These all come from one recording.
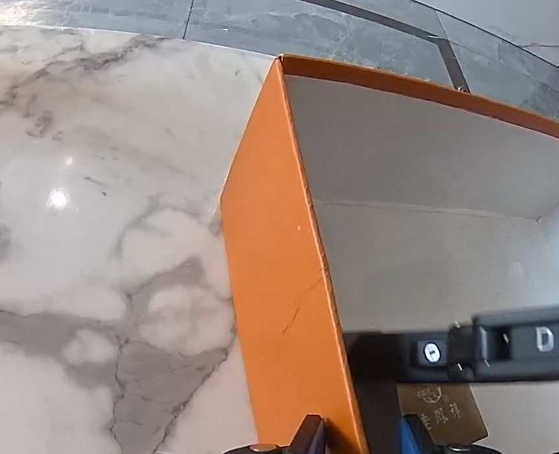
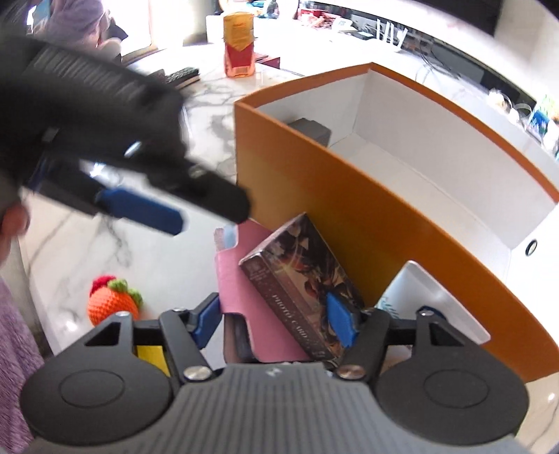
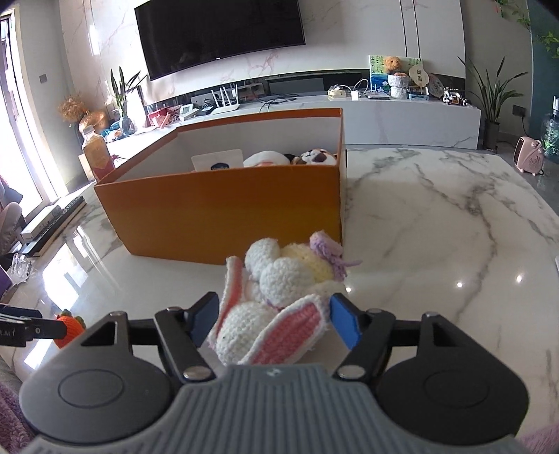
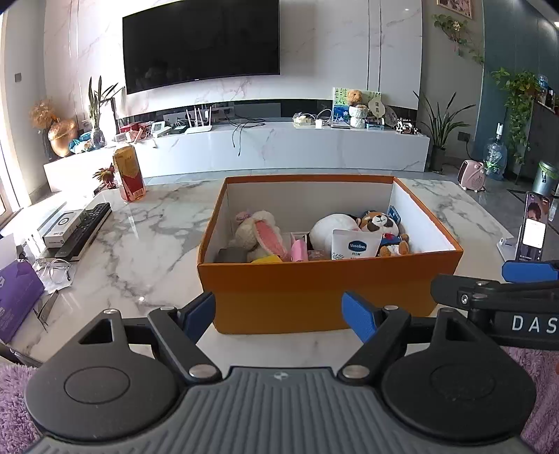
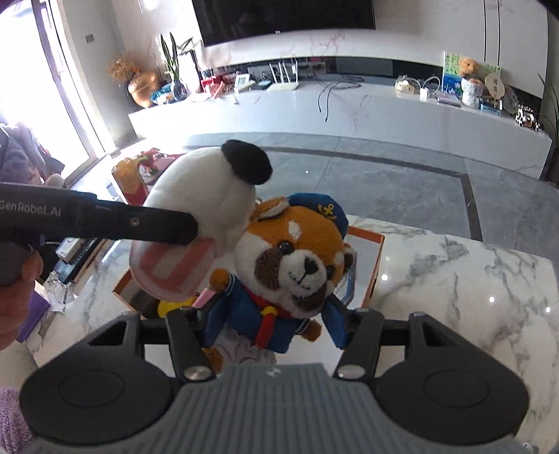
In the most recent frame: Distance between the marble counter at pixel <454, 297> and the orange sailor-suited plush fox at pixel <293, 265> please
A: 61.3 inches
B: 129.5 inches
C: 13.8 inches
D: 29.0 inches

C

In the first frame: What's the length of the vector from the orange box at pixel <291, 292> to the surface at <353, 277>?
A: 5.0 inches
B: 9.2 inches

A

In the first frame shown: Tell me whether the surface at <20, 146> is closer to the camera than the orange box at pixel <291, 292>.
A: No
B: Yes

A

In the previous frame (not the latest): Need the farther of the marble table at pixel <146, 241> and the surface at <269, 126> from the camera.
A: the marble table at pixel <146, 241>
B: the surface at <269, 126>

B

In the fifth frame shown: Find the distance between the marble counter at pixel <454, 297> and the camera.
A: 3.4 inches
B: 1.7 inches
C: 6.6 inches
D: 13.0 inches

D

